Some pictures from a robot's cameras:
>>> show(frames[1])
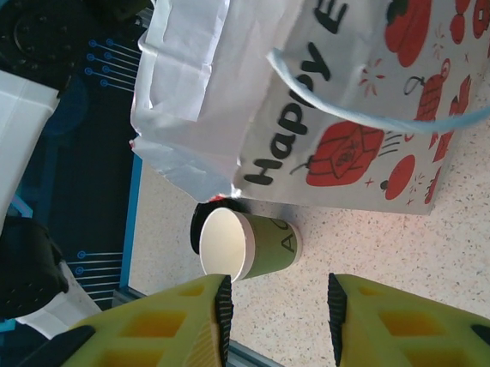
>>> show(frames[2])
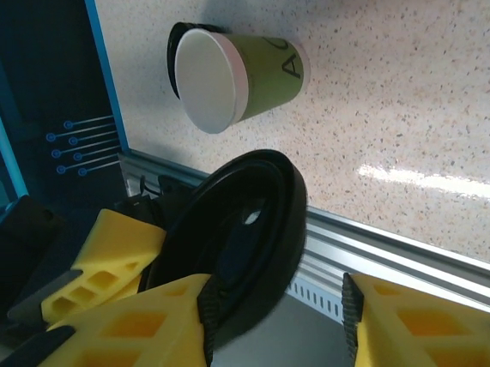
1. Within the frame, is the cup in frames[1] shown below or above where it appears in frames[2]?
below
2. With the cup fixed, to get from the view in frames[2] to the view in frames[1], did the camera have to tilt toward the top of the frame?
yes
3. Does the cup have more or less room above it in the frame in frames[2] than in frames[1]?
less
